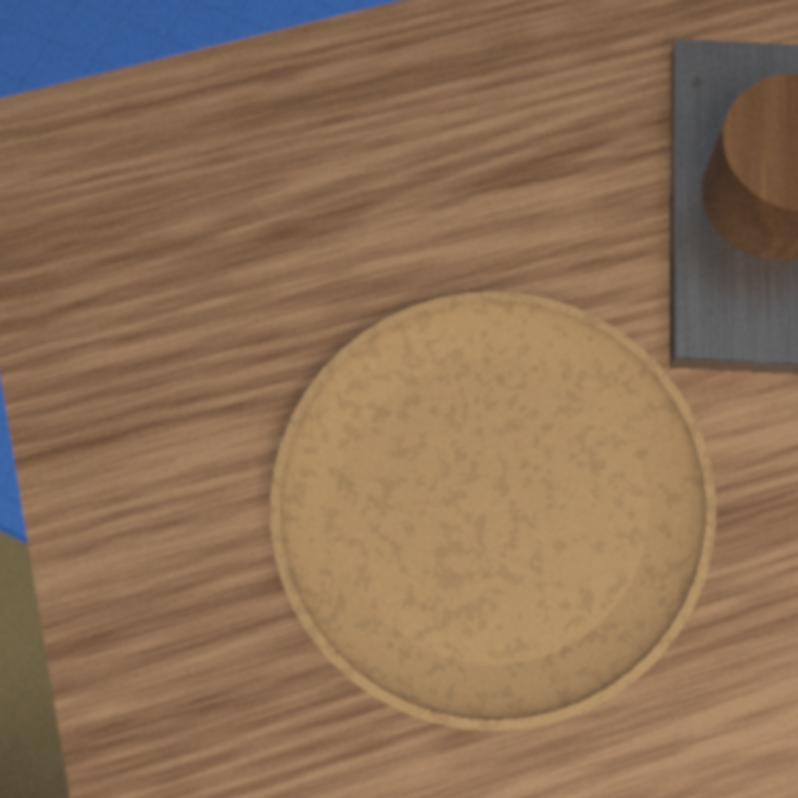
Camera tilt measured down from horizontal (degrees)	72
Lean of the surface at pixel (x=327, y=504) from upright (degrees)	70
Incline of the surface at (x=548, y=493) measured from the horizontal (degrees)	0
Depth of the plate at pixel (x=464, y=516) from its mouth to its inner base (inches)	0.4
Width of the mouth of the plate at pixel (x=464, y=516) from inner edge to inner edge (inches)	5.1
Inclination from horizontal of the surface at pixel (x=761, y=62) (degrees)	0
